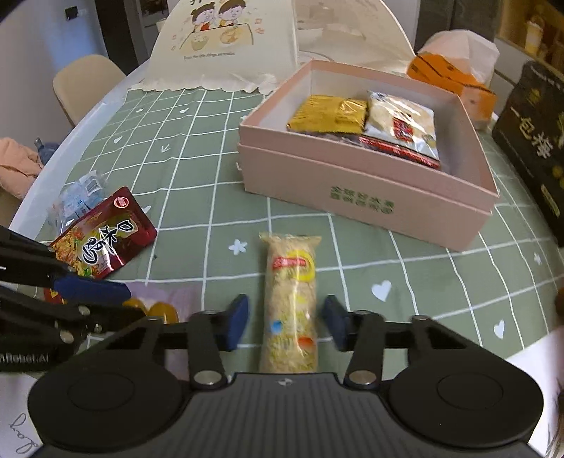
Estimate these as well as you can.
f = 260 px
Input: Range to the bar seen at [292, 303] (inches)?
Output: 5.8
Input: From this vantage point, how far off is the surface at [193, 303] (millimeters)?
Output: 170
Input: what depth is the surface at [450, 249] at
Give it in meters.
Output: 0.189
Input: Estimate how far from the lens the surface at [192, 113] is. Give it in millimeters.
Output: 334
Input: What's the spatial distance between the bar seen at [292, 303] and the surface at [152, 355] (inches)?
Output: 3.7
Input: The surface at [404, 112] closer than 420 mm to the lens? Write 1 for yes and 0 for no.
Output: 1
